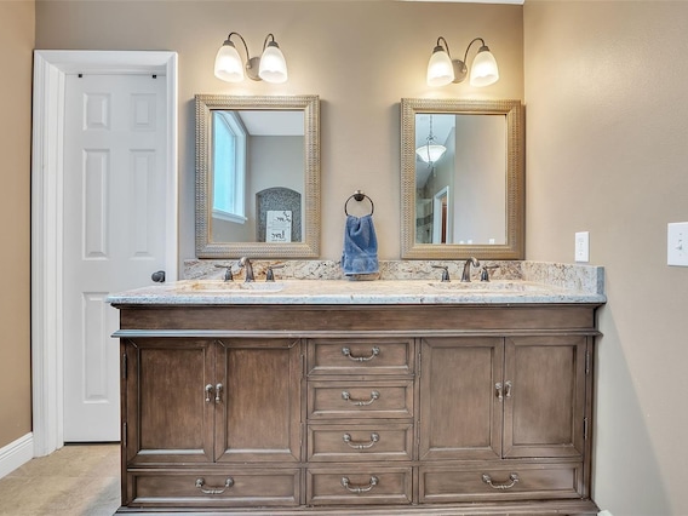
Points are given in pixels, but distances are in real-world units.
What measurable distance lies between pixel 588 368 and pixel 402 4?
6.10 ft

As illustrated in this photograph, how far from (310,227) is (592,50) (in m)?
1.33

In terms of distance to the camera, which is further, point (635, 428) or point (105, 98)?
point (105, 98)

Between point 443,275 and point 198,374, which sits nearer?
point 198,374

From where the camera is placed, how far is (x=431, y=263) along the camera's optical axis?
1.81 metres

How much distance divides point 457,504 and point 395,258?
3.46 feet

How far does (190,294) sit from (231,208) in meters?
0.67

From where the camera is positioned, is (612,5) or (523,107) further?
(523,107)

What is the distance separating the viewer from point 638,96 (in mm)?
1049

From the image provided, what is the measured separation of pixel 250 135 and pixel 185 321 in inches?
39.3

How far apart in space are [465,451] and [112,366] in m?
1.80

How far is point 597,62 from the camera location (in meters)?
1.22

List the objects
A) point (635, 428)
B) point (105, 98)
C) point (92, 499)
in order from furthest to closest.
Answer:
point (105, 98)
point (92, 499)
point (635, 428)

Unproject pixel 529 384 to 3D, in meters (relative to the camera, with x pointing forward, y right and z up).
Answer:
(1.26, 0.67, -0.45)

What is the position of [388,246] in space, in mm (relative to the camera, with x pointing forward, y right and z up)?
(1837, 229, 59)

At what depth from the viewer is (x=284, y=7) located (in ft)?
5.97

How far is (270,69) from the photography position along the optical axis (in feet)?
5.60

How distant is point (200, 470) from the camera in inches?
50.8

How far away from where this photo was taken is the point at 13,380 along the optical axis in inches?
69.4

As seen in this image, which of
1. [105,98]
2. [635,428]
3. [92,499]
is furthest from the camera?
[105,98]

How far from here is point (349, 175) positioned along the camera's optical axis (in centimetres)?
183

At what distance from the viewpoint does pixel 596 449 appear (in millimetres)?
1258

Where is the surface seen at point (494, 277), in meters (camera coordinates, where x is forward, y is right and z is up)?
(1.79, 0.77, -0.10)
